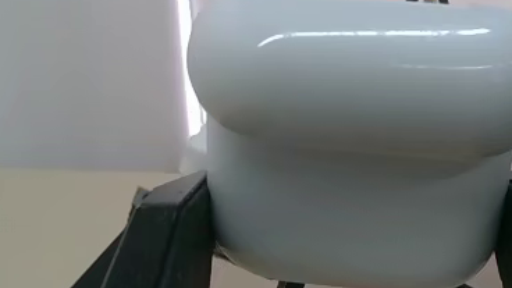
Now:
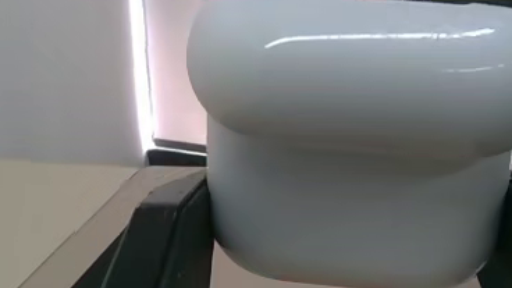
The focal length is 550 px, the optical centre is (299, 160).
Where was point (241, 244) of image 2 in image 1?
on the gripper
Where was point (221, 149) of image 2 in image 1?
on the gripper
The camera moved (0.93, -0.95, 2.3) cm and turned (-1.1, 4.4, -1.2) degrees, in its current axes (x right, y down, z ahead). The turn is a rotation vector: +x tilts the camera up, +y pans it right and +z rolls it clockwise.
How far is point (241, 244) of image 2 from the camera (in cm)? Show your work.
Same point in image 1: it moves with the camera, so can't triangulate
Estimated depth ≈ 9.3 cm
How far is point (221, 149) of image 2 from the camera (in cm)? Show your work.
Same point in image 1: it moves with the camera, so can't triangulate
Estimated depth ≈ 8.9 cm
